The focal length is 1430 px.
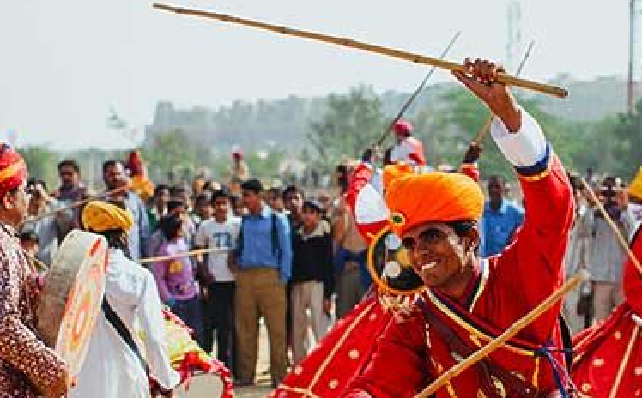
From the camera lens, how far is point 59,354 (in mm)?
6388

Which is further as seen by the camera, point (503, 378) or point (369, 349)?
point (369, 349)

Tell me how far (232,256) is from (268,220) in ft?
2.19

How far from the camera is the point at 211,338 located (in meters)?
17.4

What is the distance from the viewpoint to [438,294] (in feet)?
16.2

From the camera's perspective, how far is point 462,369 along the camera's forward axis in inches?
179

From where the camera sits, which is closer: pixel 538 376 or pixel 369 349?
pixel 538 376

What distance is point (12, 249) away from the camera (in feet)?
20.7

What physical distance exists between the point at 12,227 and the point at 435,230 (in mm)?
2375

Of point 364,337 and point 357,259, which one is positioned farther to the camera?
point 357,259

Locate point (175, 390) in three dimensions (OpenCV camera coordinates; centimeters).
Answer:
(-99, 130, 982)

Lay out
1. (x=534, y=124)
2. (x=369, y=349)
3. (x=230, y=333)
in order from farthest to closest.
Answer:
(x=230, y=333) > (x=369, y=349) > (x=534, y=124)

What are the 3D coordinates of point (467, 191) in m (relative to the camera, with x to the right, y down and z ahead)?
(0.50, -0.03, 4.90)

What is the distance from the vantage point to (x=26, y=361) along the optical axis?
20.1 feet

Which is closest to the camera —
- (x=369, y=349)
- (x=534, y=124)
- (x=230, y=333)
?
(x=534, y=124)

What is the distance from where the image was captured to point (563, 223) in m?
4.60

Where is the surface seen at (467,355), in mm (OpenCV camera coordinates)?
(495, 531, 4818)

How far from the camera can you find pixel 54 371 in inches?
242

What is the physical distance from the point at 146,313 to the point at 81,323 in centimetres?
141

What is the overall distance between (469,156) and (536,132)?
22.4 ft

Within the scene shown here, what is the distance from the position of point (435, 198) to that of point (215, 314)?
492 inches

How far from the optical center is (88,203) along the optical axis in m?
8.69

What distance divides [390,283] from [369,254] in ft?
4.78
